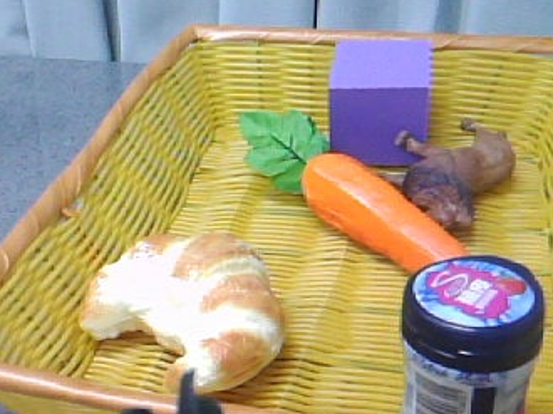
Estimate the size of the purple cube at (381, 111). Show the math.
Physical span ≈ 8.4 cm
Edges: (381, 39), (381, 165)
Span in the image = 165 − 39 = 126 px
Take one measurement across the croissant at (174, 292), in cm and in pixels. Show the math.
Physical span ≈ 8.8 cm
Edges: (122, 255), (270, 361)
Span in the image = √((270 − 122)² + (361 − 255)²) = 182 px
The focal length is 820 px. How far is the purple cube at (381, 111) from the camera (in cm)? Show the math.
Distance from the camera = focal length × physical span ÷ span in the image = 820 × 8.4 ÷ 126 = 54.7 cm
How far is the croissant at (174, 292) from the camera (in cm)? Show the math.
Distance from the camera = focal length × physical span ÷ span in the image = 820 × 8.8 ÷ 182 = 39.6 cm
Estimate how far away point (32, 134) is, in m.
0.657
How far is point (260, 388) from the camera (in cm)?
37.0
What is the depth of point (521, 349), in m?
0.283
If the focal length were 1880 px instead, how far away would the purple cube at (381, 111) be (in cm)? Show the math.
Distance from the camera = focal length × physical span ÷ span in the image = 1880 × 8.4 ÷ 126 = 125.3 cm
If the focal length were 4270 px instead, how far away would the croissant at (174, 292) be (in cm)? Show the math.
Distance from the camera = focal length × physical span ÷ span in the image = 4270 × 8.8 ÷ 182 = 206.5 cm
